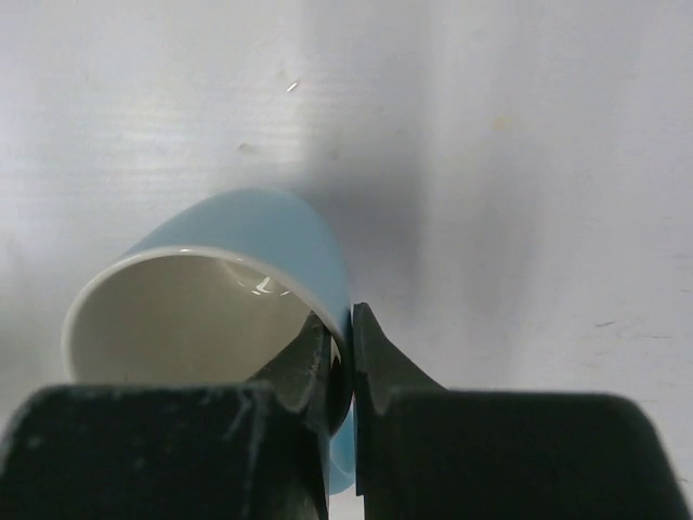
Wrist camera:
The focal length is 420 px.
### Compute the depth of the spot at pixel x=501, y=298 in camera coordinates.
10.5in

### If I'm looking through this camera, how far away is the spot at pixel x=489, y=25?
8.9in

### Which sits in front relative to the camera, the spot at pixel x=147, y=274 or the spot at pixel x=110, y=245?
the spot at pixel x=147, y=274

